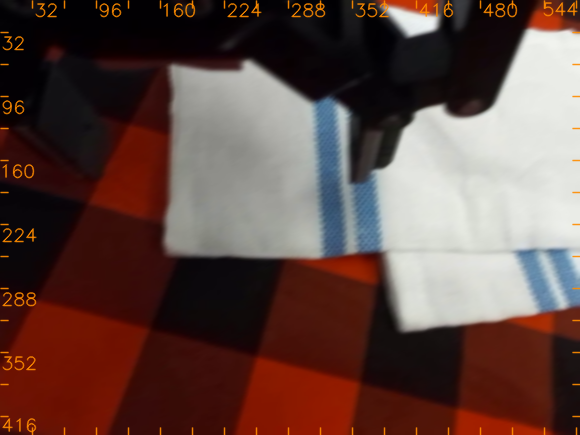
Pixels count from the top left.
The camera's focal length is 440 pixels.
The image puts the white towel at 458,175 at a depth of 0.201 meters.
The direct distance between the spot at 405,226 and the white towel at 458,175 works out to 0.038 meters.
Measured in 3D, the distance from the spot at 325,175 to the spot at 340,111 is 0.035 meters.
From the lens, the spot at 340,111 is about 0.208 meters away.
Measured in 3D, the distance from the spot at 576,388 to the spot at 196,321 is 0.160 meters.
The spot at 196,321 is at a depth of 0.171 meters.
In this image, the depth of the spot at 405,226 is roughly 0.189 meters.
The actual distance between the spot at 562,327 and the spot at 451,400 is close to 0.065 meters.
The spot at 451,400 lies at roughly 0.173 meters from the camera.
